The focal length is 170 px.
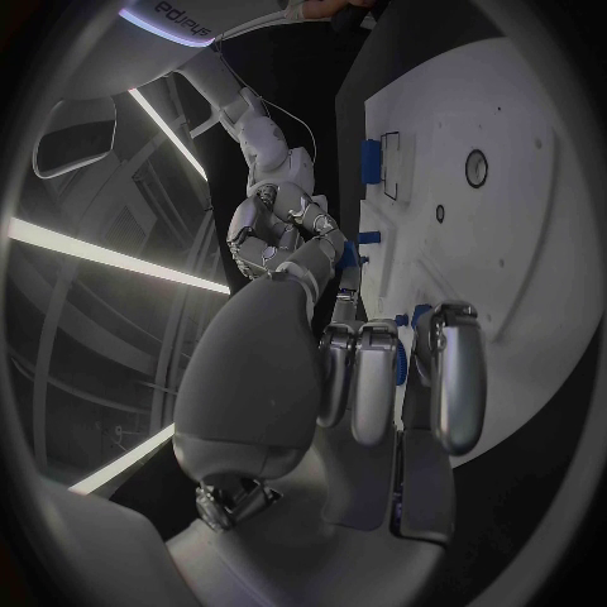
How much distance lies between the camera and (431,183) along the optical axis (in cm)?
11.6

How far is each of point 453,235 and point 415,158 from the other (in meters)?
0.09

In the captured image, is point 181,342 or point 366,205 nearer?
point 366,205

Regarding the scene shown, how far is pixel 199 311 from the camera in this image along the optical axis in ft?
7.66

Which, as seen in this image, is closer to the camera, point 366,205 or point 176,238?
point 366,205

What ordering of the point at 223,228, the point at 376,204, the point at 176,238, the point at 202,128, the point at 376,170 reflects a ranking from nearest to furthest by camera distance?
the point at 376,170
the point at 376,204
the point at 202,128
the point at 223,228
the point at 176,238

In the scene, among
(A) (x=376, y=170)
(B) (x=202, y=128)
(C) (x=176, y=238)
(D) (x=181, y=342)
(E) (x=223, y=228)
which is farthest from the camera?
(C) (x=176, y=238)

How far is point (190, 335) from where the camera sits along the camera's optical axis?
218.8cm

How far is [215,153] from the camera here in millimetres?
1078

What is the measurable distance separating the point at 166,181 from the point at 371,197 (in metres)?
2.98

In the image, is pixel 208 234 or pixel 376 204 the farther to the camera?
pixel 208 234

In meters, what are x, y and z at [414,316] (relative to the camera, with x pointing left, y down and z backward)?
(-0.106, 0.010, -0.148)

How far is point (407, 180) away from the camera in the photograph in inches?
6.15

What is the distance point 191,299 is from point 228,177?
4.781 ft

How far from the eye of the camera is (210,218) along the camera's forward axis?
242.5 cm

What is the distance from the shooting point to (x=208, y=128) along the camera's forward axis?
0.93 m

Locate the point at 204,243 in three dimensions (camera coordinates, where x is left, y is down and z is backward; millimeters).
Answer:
(1581, -750, -2334)

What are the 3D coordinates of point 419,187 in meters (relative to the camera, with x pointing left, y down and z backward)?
(-0.123, -0.101, -0.146)

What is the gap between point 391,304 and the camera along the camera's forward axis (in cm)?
26.1

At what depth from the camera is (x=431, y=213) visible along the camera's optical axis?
4.89 inches

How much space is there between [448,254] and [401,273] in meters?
0.11

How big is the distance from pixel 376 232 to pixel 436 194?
141 mm

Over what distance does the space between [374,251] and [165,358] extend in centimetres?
220.4
